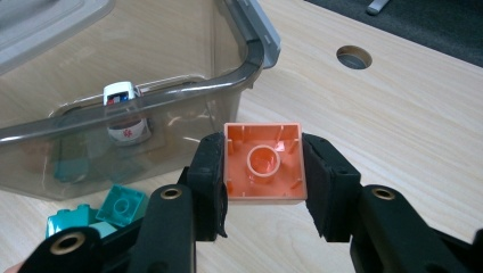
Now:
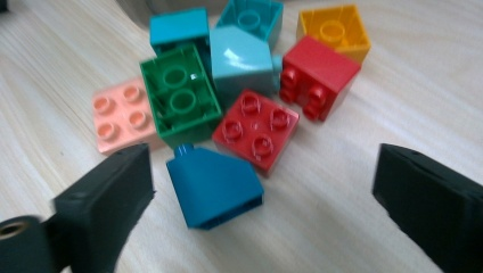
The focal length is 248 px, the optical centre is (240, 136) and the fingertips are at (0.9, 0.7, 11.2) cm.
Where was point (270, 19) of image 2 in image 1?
[135, 206]
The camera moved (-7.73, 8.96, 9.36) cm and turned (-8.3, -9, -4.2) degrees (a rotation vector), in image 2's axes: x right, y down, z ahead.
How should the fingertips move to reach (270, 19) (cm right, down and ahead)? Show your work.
In image 1: (135, 206)
Lens distortion: small
Without the rotation = (135, 206) rotated by (8.3, 9, 4.2) degrees = (177, 160)
Shift in y = 160 - 19 = 141 px
Pixels from centre = 160 - 136 = 24 px
Depth = (focal length * move down - pixels from centre * move ahead) / shift = (248 * 8.96 - 24 * 9.36) / 141 = (2222.08 - 224.64) / 141 = 1997.44 / 141 = 14.2 cm
Right of the camera = (x - centre x) * depth / focal length = (270 - 240) * 14.2 / 248 = 1.7 cm
Down from the camera = (y - centre y) * depth / focal length = (19 - 136) * 14.2 / 248 = -6.7 cm
Offset = (right, down, depth) - fingertips = (1.7, -6.7, 14.2) - (0.9, 0.7, 11.2) = (0.8, -7.4, 3.0) cm
Between the fingers? no
